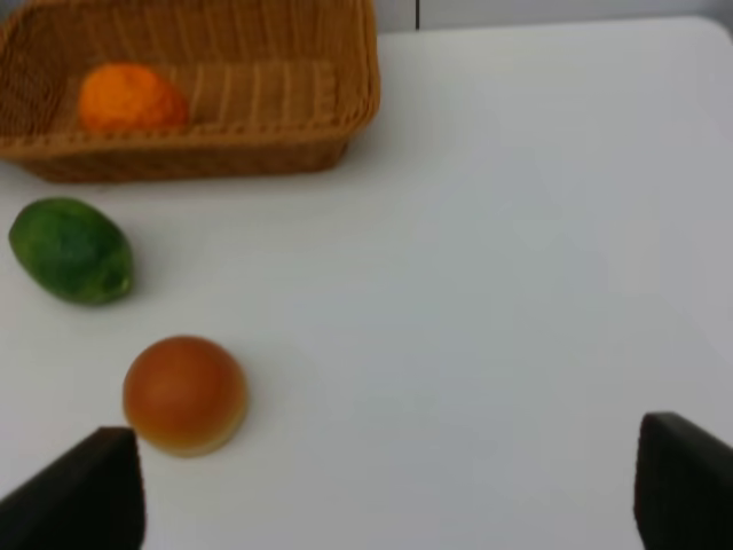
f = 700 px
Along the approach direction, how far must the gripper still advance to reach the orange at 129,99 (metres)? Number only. 0.387
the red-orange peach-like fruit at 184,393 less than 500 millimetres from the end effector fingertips yes
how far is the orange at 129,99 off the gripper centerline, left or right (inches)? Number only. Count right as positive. -6.0
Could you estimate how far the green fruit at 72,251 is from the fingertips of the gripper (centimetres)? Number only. 35.6
